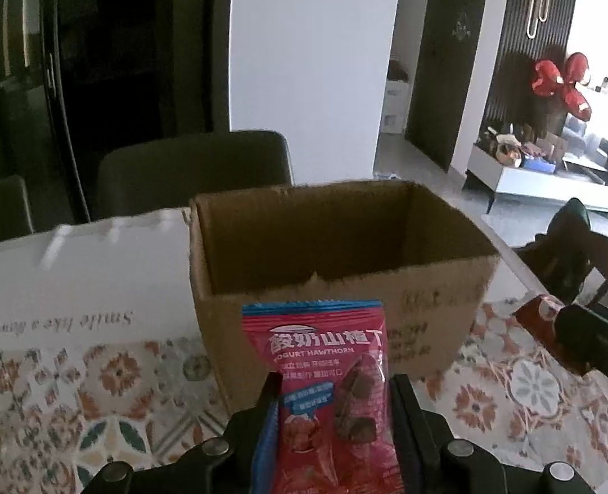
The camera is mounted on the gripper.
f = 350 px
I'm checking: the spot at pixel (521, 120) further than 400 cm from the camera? No
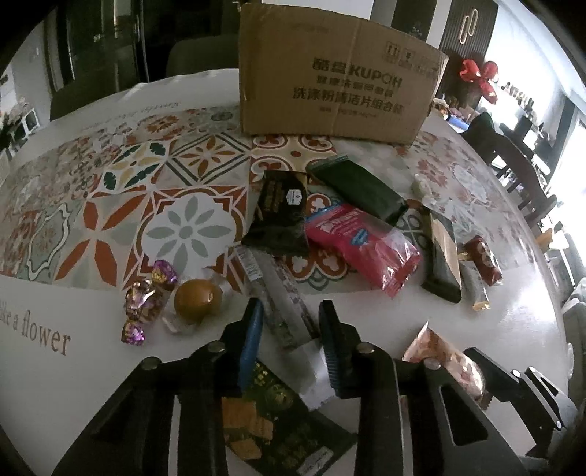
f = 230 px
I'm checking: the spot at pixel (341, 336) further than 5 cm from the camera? Yes
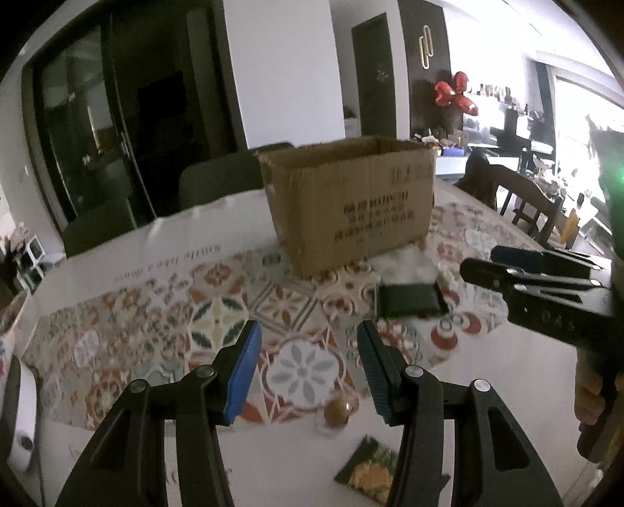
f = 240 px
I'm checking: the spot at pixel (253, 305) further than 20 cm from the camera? Yes
